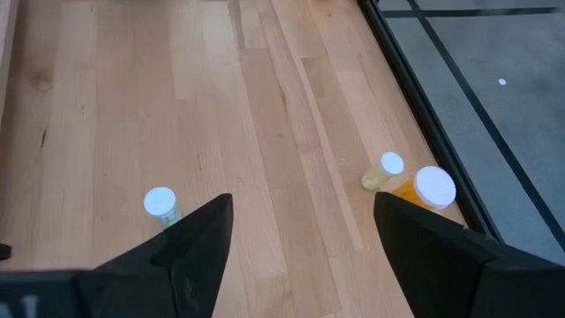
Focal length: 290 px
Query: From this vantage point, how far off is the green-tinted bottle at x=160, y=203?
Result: 25.2 cm.
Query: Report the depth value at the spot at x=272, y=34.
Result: Looks like 45.5 cm.
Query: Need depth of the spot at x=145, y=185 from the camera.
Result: About 31.7 cm.
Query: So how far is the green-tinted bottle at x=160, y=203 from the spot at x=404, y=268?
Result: Just about 22.0 cm.
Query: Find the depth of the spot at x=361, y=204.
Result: Its depth is about 35.3 cm.
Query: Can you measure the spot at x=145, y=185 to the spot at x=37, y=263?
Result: roughly 11.7 cm
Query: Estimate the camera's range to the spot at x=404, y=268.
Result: Approximately 8.9 cm.
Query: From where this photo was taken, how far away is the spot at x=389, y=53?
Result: Around 46.5 cm.
